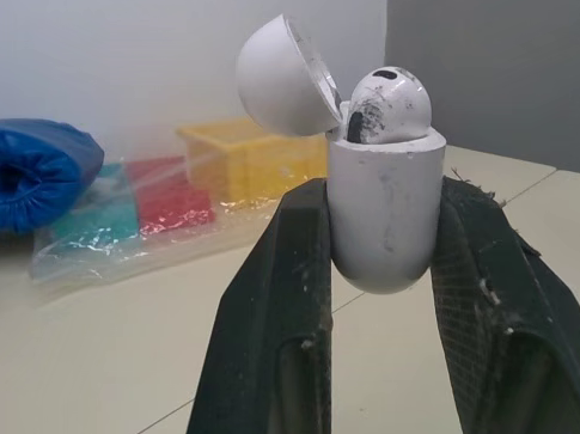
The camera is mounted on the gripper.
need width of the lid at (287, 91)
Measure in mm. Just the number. 15
